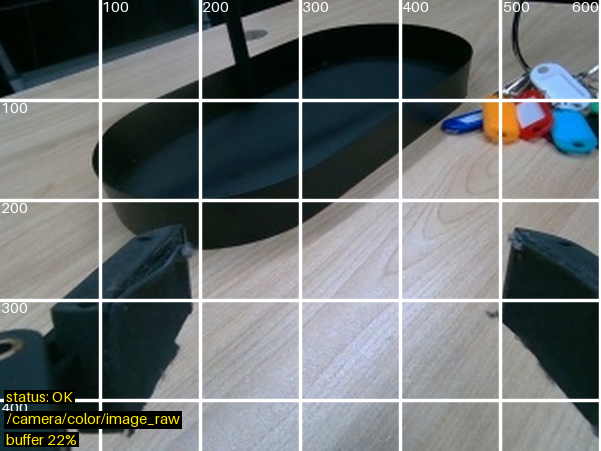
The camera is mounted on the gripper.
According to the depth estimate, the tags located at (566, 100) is 25.8cm from the camera.
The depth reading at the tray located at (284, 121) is 31.4cm.
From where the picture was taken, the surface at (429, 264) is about 18.5cm away.
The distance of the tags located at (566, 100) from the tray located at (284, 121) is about 19.1cm.
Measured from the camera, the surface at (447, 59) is 34.0cm away.
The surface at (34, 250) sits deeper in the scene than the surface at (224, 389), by 7.7cm.
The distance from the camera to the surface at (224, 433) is 13.8cm.
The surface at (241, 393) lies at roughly 14.8cm from the camera.
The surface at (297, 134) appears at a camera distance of 29.5cm.
